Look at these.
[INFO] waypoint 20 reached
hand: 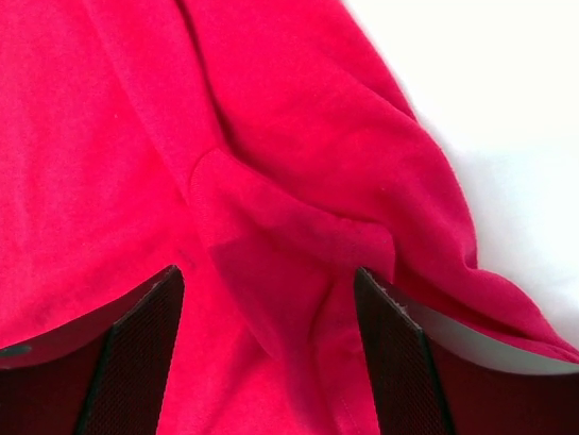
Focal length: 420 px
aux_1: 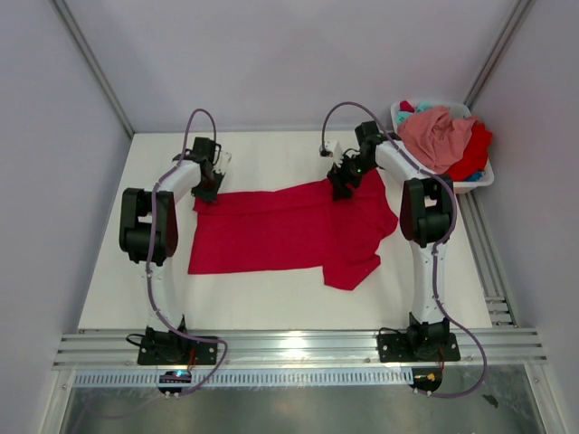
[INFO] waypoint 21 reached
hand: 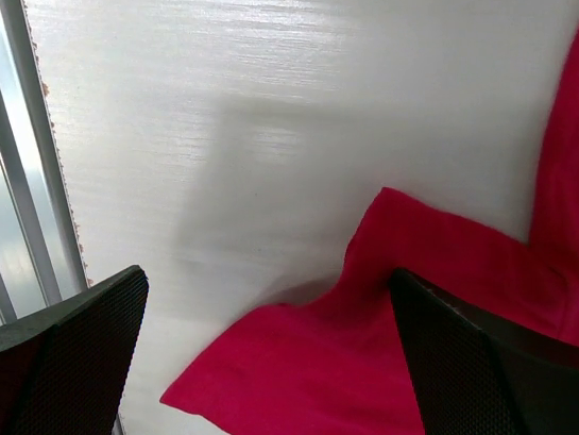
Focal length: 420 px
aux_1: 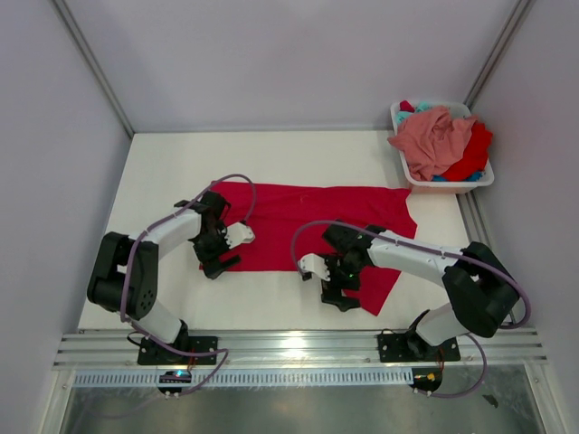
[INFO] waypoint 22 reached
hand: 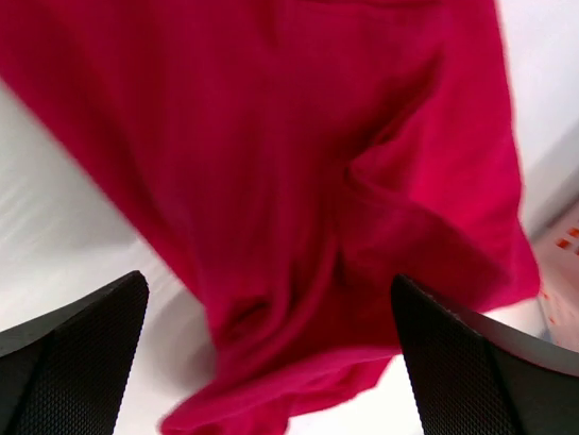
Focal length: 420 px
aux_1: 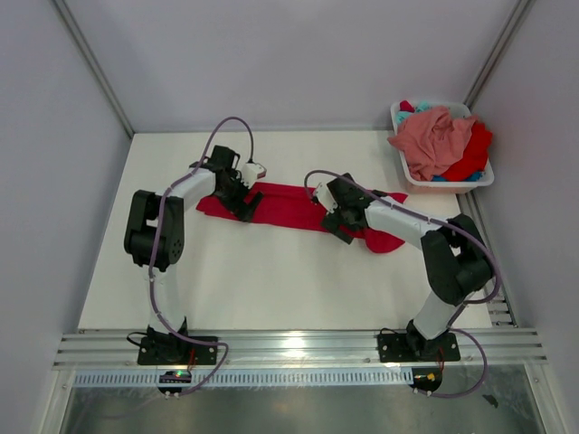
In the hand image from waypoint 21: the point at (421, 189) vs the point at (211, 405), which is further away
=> the point at (211, 405)
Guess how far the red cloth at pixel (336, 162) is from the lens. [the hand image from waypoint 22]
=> roughly 17 centimetres
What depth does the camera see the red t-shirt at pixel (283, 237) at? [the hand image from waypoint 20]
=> roughly 16 centimetres
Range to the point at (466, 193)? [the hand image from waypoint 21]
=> roughly 14 centimetres
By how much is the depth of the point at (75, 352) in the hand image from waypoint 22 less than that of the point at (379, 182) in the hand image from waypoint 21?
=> 5 centimetres
